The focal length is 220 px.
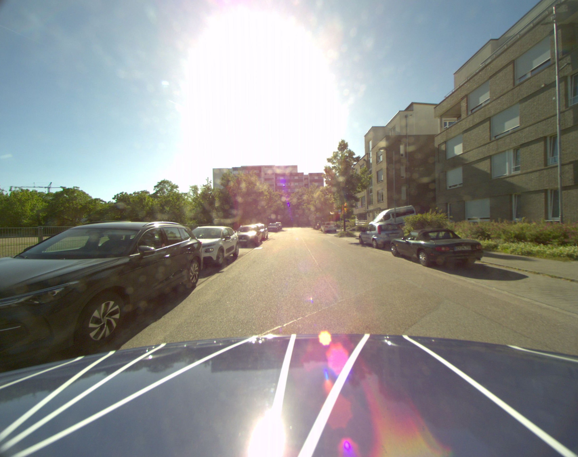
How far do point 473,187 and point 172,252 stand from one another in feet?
71.5

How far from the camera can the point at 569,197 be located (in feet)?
36.7

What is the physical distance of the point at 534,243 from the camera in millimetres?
9035

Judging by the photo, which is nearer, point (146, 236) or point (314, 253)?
point (146, 236)

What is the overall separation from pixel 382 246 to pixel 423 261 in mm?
5313

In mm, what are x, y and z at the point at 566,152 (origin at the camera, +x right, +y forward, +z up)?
(14863, 11222, 4086)

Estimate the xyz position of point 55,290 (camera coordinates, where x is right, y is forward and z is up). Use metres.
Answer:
(-2.63, 2.52, -0.70)

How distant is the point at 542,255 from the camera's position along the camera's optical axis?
770cm

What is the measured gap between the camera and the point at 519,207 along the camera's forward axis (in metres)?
14.2

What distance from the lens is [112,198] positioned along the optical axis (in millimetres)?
54120

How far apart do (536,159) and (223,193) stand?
96.0ft

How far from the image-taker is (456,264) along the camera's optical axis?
6578mm

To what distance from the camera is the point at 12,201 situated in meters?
49.5

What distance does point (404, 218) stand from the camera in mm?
23291

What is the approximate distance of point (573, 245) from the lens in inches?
307

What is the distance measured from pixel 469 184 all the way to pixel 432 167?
1247 centimetres

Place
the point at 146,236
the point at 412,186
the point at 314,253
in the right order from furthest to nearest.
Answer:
the point at 412,186
the point at 314,253
the point at 146,236

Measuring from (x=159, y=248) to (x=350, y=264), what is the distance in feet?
21.5

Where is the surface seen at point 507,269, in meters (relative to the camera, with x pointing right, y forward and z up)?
(6.75, 6.57, -1.26)

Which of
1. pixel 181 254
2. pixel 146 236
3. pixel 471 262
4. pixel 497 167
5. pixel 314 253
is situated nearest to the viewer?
pixel 146 236

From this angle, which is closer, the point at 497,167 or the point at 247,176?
the point at 497,167

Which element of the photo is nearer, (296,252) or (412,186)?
(296,252)

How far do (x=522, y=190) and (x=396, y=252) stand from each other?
38.0ft
